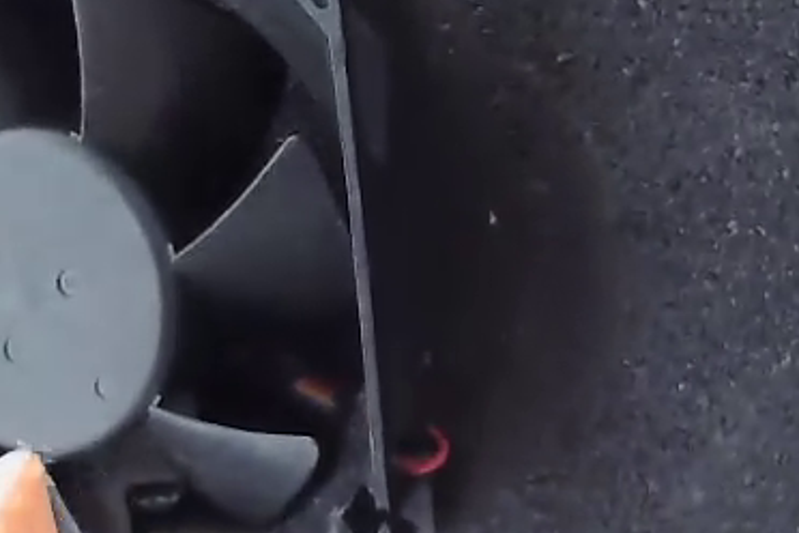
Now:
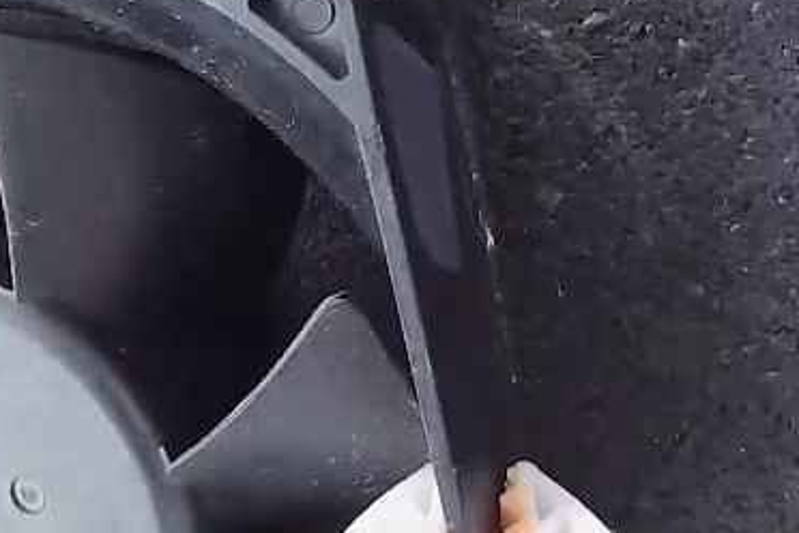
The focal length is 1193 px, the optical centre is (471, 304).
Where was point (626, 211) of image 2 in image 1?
[591, 192]
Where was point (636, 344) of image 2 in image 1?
[603, 289]
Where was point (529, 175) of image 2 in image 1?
[521, 169]
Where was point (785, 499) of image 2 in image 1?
[721, 403]
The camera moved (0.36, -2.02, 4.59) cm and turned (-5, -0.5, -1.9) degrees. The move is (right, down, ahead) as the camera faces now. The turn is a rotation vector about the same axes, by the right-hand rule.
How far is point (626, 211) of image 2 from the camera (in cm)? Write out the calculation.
Match in image 1: (591, 192)
Lens distortion: small
With the camera's turn undone = (591, 192) rotated by (5, 0.5, 1.9) degrees = (608, 90)
Disparity in y = 90 - 211 = -121 px
Pixels from centre = 90 - 304 = -214 px
Depth = (focal length × move down - pixels from centre × move ahead) / disparity = (1193 × (-2.02) - (-214) × 4.59) / (-121) = (-2409.86 - (-982.26)) / (-121) = -1427.6 / (-121) = 11.8 cm
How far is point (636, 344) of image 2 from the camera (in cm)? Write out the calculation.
Match in image 1: (603, 289)
Lens distortion: small
With the camera's turn undone = (603, 289) rotated by (5, 0.5, 1.9) degrees = (616, 189)
Disparity in y = 189 - 344 = -155 px
Pixels from centre = 189 - 304 = -115 px
Depth = (focal length × move down - pixels from centre × move ahead) / disparity = (1193 × (-2.02) - (-115) × 4.59) / (-155) = (-2409.86 - (-527.85)) / (-155) = -1882.01 / (-155) = 12.1 cm
